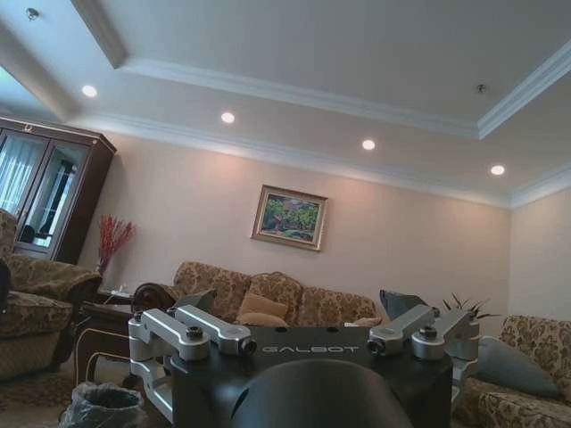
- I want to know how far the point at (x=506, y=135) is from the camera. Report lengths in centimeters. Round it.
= 308
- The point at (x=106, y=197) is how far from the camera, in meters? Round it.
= 3.92
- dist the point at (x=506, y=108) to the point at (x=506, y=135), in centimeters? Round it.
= 34
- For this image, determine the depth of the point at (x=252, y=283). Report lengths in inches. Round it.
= 138
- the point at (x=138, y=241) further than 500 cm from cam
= no
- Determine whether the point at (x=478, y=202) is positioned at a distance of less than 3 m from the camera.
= no
